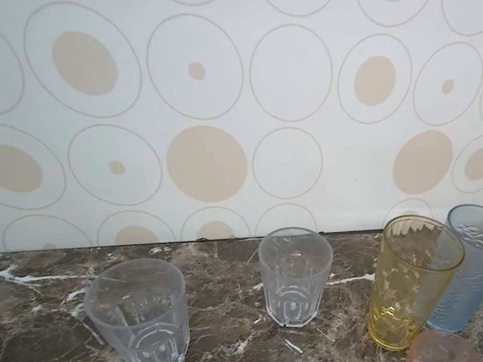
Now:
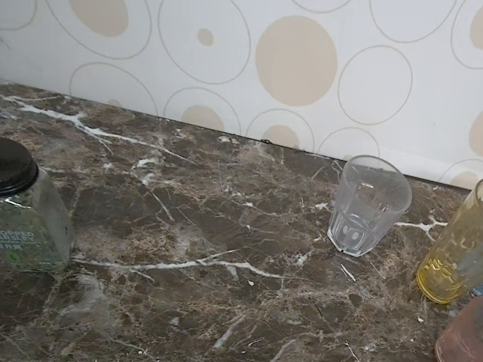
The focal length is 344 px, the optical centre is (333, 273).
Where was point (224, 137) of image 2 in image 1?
[156, 248]
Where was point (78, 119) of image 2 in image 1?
[9, 272]
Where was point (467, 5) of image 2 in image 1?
[343, 74]
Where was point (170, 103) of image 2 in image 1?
[101, 232]
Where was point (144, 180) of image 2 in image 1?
[74, 312]
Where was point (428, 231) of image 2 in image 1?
[373, 279]
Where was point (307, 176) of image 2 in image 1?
[242, 262]
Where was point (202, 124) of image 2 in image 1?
[135, 241]
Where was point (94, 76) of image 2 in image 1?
[24, 229]
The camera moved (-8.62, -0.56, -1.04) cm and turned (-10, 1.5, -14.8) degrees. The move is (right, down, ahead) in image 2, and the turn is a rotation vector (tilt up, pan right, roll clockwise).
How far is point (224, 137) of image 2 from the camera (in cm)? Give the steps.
In image 1: (156, 248)
Lens distortion: small, but non-square pixels can throw off triangulation
Estimated depth: about 47.2 cm
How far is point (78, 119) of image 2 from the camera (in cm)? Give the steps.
In image 1: (9, 272)
Lens distortion: small, but non-square pixels can throw off triangulation
Estimated depth: about 41.0 cm
